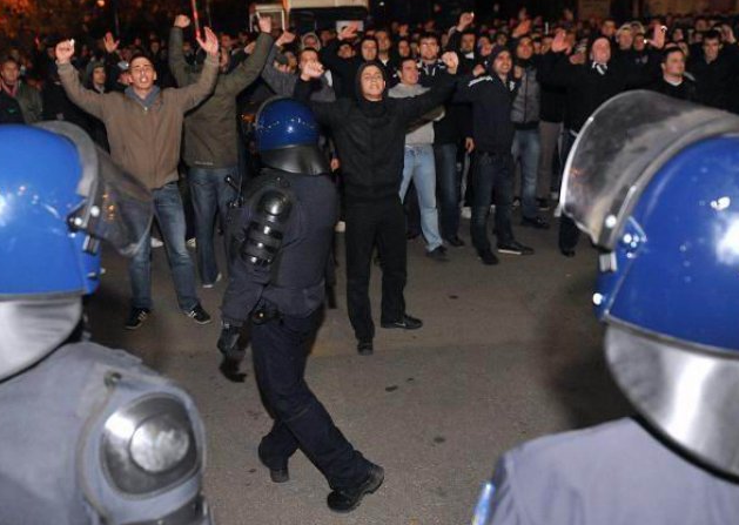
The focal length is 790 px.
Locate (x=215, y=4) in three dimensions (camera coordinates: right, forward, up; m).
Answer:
(-6.87, 35.44, 11.55)

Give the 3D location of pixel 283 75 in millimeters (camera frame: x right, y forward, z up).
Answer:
(-919, 8499, 2004)

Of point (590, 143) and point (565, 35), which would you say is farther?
point (565, 35)

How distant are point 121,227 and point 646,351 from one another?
4.22ft

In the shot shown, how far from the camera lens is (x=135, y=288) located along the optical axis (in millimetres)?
6628

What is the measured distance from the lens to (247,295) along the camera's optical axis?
3856 mm

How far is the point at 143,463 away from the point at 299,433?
2416 mm

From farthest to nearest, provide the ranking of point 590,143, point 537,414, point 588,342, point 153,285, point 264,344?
point 153,285, point 588,342, point 537,414, point 264,344, point 590,143

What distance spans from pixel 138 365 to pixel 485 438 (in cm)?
326

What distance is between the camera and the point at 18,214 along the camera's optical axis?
173cm

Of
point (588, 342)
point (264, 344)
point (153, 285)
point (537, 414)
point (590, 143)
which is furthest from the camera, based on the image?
point (153, 285)

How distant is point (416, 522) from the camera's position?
12.9 ft

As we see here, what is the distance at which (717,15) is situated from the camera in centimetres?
1719

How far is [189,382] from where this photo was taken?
5614mm

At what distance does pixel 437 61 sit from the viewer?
9.14 m

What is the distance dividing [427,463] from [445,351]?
5.24 ft

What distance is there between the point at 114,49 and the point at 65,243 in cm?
948

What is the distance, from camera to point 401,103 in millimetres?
6164

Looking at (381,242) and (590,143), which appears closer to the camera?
(590,143)

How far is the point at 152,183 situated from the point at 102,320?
1281 mm

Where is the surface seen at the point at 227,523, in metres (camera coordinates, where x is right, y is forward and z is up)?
(-0.71, 4.00, -1.31)

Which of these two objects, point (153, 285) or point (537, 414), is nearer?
point (537, 414)

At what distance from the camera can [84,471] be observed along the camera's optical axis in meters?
1.56
